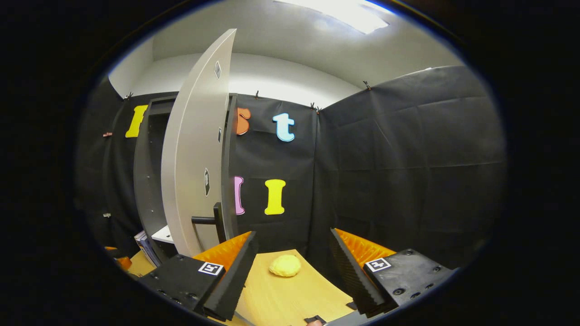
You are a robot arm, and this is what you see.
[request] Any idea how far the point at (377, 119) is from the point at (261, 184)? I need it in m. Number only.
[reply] 0.235
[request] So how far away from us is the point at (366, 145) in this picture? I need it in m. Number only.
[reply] 0.200
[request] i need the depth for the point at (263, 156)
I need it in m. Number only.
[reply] 0.270
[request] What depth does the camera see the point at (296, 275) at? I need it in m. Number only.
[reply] 0.146
